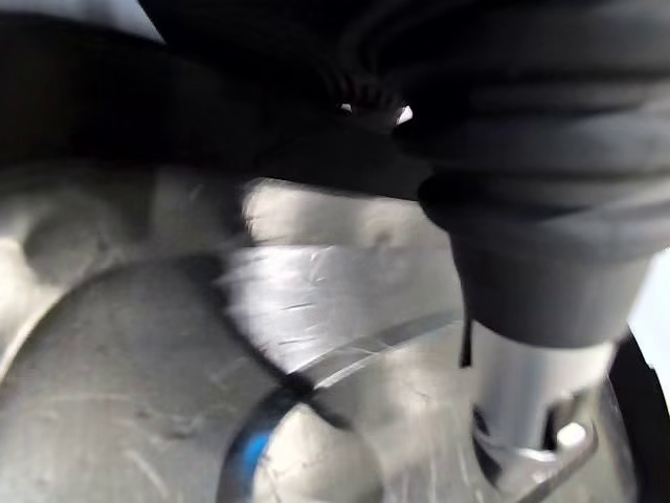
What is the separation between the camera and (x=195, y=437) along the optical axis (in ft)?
0.391

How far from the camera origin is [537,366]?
0.066 metres

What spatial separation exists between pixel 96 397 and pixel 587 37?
0.161 m

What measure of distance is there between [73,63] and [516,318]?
13.2 cm

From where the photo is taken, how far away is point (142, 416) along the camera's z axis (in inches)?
4.49

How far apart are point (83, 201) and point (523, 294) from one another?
0.124 m

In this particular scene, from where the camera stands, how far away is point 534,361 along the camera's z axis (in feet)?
0.218

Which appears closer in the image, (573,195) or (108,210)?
(573,195)

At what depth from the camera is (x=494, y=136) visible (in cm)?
6.3

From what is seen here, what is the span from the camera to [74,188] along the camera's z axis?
0.326ft

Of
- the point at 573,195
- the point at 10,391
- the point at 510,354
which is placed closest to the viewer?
the point at 573,195

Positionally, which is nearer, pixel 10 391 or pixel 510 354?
pixel 510 354

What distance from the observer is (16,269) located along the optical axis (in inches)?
3.88

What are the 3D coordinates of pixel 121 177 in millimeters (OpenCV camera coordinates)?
(-70, -30, 105)

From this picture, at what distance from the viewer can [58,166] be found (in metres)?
0.097

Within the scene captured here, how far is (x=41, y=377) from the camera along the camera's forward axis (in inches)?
4.02

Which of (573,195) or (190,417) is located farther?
(190,417)

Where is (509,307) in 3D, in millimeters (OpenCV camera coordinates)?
(34, 8, 67)

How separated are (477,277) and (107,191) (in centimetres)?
11.2

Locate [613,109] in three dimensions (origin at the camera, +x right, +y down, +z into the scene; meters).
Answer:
(0.041, -0.024, 0.050)

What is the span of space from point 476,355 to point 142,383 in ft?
0.362

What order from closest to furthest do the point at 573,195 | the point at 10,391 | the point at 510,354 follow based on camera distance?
the point at 573,195 < the point at 510,354 < the point at 10,391
